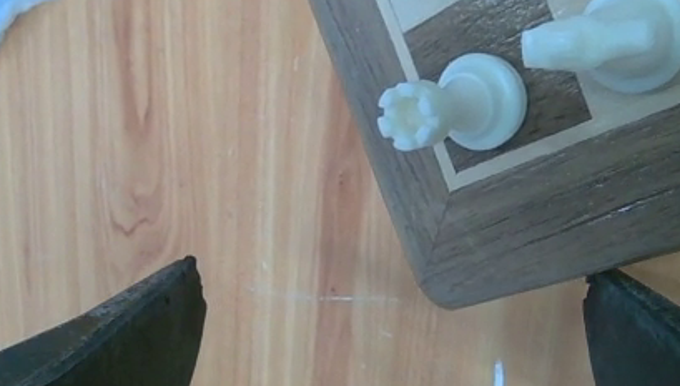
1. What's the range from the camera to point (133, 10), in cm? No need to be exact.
About 24cm from the camera.
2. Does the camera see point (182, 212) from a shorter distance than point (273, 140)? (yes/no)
No.
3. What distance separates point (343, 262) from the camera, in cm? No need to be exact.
About 20cm from the camera.
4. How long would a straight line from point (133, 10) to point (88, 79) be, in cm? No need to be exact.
~4cm
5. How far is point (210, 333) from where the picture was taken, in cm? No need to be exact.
It's 25cm away.
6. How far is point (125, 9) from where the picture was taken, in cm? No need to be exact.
Depth: 25cm.
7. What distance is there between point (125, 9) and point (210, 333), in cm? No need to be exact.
Roughly 11cm in a straight line.
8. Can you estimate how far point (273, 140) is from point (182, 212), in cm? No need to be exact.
My estimate is 5cm.
